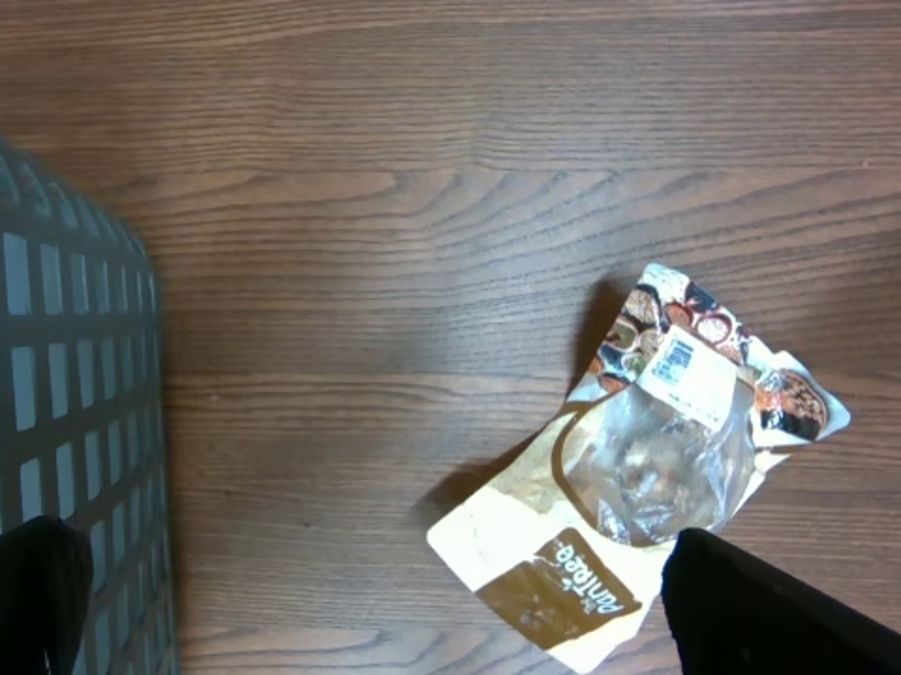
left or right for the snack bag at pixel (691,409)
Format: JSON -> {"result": "right"}
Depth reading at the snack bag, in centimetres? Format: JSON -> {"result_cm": 32.4}
